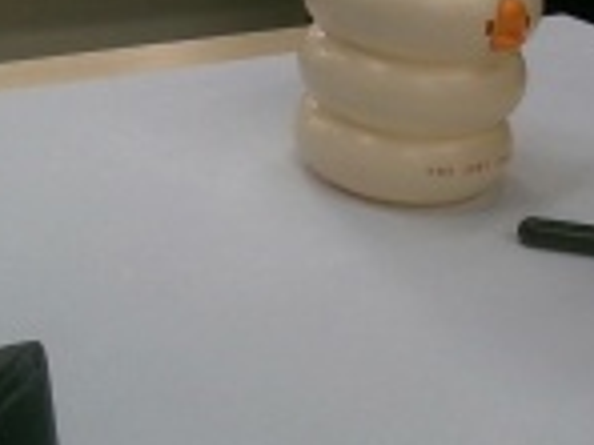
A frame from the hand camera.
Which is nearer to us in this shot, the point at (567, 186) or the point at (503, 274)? The point at (503, 274)
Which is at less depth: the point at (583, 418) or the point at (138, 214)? The point at (583, 418)
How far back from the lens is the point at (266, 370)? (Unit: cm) Roughly 28 cm
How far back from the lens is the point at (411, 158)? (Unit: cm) Roughly 37 cm
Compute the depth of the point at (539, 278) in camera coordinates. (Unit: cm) Roughly 34 cm
